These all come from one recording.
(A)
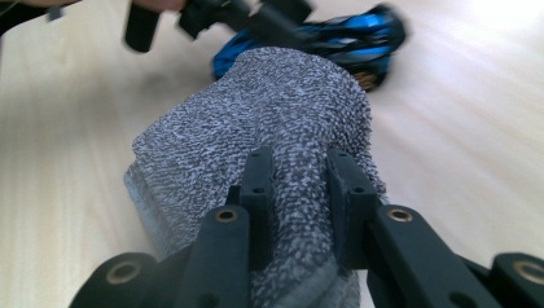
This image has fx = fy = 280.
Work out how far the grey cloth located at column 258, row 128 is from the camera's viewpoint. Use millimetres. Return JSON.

{"result_mm": 104}

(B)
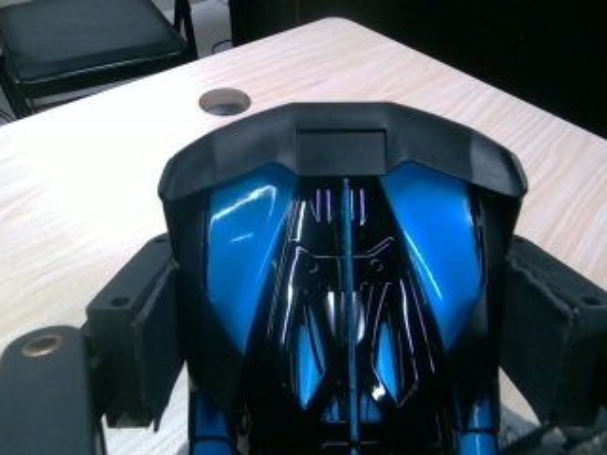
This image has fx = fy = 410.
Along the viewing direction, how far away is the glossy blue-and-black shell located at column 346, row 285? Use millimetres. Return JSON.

{"result_mm": 77}

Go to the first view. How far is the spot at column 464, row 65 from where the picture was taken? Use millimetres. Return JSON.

{"result_mm": 209}

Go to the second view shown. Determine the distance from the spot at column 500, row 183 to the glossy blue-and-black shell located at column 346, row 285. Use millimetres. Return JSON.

{"result_mm": 35}

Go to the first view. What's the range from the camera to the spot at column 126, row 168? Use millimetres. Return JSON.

{"result_mm": 200}

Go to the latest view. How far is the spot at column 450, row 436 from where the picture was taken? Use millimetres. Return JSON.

{"result_mm": 77}

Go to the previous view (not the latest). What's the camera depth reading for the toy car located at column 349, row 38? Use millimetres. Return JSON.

{"result_mm": 203}

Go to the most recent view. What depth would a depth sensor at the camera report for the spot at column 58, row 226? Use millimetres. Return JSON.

{"result_mm": 276}

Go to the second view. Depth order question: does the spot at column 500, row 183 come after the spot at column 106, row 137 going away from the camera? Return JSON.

{"result": false}

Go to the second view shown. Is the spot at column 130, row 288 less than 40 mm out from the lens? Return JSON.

{"result": false}

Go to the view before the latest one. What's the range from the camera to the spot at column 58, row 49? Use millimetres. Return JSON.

{"result_mm": 330}

